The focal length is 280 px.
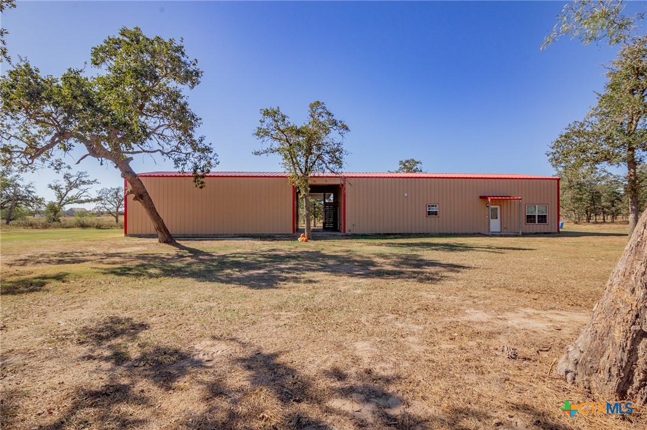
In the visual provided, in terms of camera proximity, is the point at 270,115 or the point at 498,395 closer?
the point at 498,395

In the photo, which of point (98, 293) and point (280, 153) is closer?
point (98, 293)

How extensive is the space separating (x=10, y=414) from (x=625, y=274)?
198 inches

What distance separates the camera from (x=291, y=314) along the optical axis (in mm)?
4293

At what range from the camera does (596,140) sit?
14.7 m

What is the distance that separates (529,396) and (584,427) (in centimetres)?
37

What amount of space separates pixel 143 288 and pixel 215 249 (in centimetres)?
625

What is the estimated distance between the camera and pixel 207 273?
745 cm

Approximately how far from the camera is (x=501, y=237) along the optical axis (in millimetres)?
17438

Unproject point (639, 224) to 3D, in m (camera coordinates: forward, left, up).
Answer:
(2.43, -2.72, -0.08)

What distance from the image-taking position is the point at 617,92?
9.73m

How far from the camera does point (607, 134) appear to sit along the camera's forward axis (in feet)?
43.2

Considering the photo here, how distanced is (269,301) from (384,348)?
2.42 meters

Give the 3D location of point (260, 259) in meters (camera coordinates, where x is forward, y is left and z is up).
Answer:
(9.58, 2.14, -1.52)

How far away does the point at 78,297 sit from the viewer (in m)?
5.36

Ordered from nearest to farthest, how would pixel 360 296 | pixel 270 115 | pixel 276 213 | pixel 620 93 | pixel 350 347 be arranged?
pixel 350 347 < pixel 360 296 < pixel 620 93 < pixel 270 115 < pixel 276 213

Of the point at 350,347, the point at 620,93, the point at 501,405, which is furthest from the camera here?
the point at 620,93

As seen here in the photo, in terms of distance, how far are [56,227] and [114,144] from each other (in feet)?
90.0

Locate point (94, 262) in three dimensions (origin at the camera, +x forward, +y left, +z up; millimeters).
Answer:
(8984, 7304, -1520)

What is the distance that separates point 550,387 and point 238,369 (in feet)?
9.25

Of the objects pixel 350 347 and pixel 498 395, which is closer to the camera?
pixel 498 395

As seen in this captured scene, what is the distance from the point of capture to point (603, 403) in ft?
7.28

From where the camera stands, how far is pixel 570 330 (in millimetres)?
3654
